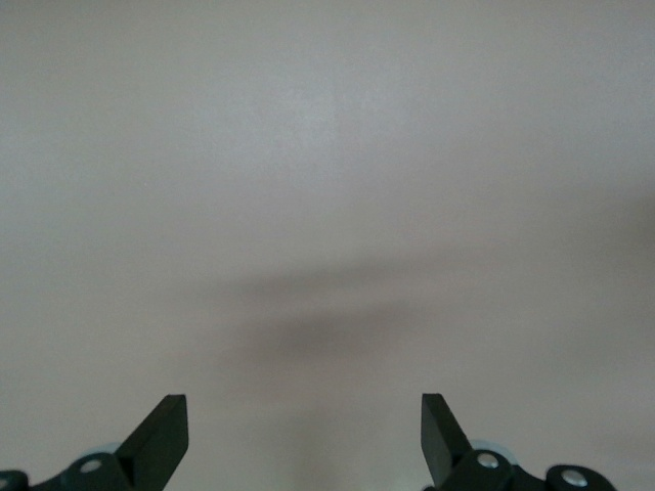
- pixel 51,78 to pixel 299,84 dist (cm): 32.6
- distance from pixel 578,195 to pixel 0,176 (cm): 79.9
- pixel 51,78 observed depth (cm): 51.8
